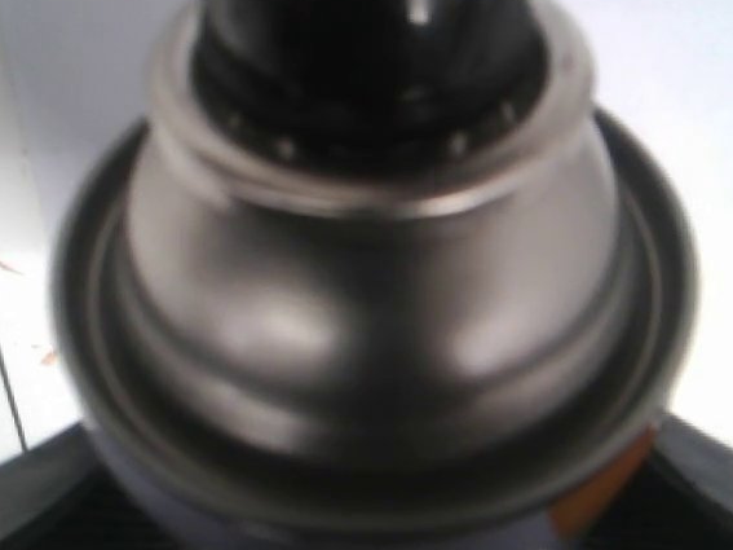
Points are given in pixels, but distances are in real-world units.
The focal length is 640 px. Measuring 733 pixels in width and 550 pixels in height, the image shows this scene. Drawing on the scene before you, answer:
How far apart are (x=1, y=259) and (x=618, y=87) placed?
0.167 metres

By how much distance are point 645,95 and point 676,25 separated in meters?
0.021

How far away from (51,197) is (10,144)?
13mm

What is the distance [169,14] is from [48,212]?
50 millimetres

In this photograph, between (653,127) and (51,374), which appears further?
(653,127)

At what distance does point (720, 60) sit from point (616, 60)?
0.138ft

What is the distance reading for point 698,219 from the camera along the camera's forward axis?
0.227 m

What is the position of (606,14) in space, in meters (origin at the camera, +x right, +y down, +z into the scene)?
(0.065, -0.071, 0.171)

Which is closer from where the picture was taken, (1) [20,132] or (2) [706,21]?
(1) [20,132]

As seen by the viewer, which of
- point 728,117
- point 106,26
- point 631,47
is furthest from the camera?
point 728,117

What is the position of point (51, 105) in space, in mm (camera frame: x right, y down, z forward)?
(-64, -34, 129)

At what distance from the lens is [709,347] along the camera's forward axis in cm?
26.7

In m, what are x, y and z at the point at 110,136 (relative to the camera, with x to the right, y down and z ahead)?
(-0.055, -0.030, 0.136)

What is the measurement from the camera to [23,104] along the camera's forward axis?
127mm

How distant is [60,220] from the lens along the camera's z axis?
138 mm

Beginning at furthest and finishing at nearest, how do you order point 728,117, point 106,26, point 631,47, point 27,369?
point 728,117 > point 631,47 > point 27,369 > point 106,26

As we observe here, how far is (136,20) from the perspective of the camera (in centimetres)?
12.8

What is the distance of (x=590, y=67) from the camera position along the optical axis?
16.1 cm

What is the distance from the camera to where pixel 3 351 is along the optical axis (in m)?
0.149

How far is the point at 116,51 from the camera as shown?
0.424 ft

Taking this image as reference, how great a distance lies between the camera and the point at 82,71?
12.8 cm

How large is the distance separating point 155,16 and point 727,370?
0.882ft

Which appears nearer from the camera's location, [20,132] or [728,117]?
[20,132]
